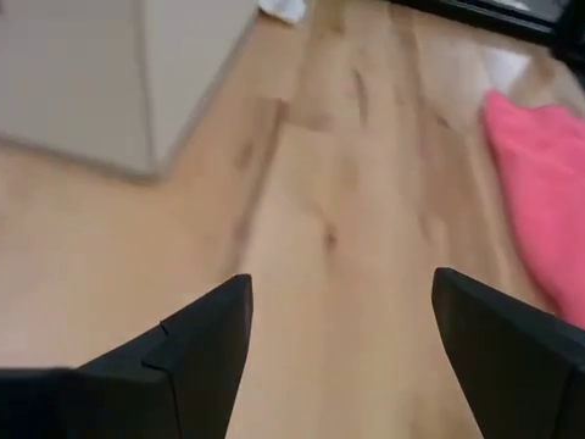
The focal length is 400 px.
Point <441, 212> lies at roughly 12.0 inches from the camera.
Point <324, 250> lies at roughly 10.2 inches from the camera.
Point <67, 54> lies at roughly 8.2 inches from the camera.
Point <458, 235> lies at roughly 11.5 inches from the camera.
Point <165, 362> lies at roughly 2.4 inches from the camera.
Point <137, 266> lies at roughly 8.9 inches from the camera.
